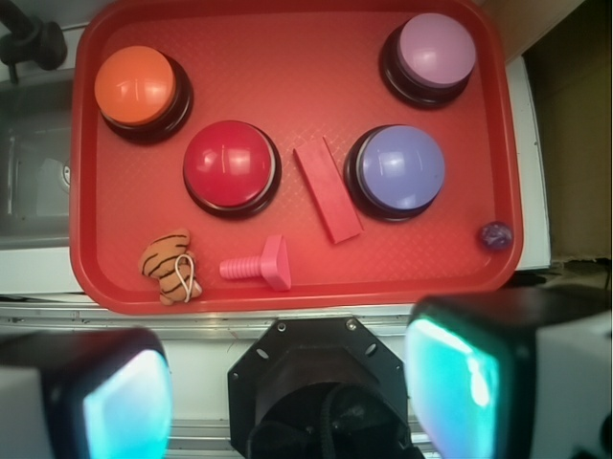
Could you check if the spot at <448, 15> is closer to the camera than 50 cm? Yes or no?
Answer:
yes
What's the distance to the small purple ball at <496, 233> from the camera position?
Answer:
27.7 cm
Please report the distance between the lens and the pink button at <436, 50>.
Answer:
26.4 cm
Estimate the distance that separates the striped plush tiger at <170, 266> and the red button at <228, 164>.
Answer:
9.4 cm
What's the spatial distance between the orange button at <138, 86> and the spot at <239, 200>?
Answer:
12.8 cm
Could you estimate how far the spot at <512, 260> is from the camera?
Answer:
28.1 cm
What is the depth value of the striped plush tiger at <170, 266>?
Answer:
25.1 cm
